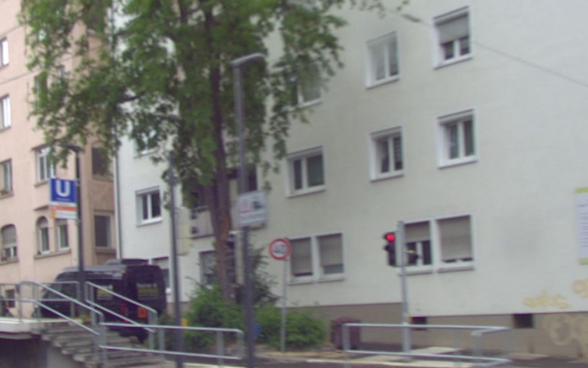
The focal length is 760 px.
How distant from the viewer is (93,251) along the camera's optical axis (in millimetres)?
33815

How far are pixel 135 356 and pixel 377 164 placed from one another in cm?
1203

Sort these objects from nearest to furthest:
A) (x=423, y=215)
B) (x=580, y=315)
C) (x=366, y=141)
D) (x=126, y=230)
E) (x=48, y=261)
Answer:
(x=580, y=315) → (x=423, y=215) → (x=366, y=141) → (x=126, y=230) → (x=48, y=261)

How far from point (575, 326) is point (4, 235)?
28.8 m

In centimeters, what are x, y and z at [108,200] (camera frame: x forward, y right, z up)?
(3490, -871, -69)

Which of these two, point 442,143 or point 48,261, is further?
point 48,261

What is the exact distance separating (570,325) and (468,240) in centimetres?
348

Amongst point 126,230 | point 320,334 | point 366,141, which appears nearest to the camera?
point 320,334

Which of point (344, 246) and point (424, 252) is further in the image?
point (344, 246)

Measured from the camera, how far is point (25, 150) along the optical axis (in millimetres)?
36746

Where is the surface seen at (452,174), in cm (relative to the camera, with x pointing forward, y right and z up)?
(2180, 428, 20)

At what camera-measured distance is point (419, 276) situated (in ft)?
72.8

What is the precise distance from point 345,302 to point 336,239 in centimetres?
198

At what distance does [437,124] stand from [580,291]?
5945 mm

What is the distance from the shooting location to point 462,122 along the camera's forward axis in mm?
21970

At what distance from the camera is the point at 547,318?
1968cm

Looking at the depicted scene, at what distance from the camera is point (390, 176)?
2332cm

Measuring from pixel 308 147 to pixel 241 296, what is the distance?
17.8ft

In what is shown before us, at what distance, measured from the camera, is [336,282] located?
24.2m

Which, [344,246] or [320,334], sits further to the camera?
[344,246]

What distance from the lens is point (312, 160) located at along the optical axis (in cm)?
2524

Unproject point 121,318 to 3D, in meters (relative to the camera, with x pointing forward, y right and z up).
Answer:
(23.20, -5.42, -4.06)

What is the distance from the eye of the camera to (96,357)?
50.1ft
